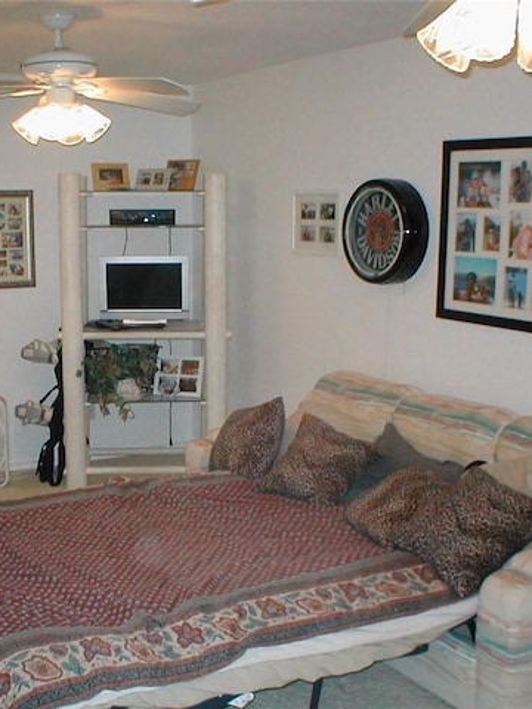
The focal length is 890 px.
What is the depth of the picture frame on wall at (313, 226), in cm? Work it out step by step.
Opposite edges: (315, 193), (315, 252)
Physical size ≈ 30.5 cm
Size in pixels = 252 - 193 = 59 px
Distance = focal length · physical size / size in pixels = 890 · 30.5 / 59 = 460.1 cm
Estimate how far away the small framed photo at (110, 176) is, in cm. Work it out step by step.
Opposite edges: (91, 176), (129, 176)
Physical size ≈ 22.1 cm
Size in pixels = 129 - 91 = 38 px
Distance = focal length · physical size / size in pixels = 890 · 22.1 / 38 = 517.6 cm
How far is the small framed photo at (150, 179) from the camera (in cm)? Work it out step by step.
Opposite edges: (135, 179), (169, 179)
Physical size ≈ 20.2 cm
Size in pixels = 169 - 135 = 34 px
Distance = focal length · physical size / size in pixels = 890 · 20.2 / 34 = 528.8 cm
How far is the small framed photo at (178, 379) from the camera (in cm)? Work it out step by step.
Opposite edges: (155, 377), (202, 377)
Physical size ≈ 28.0 cm
Size in pixels = 202 - 155 = 47 px
Distance = focal length · physical size / size in pixels = 890 · 28.0 / 47 = 530.2 cm
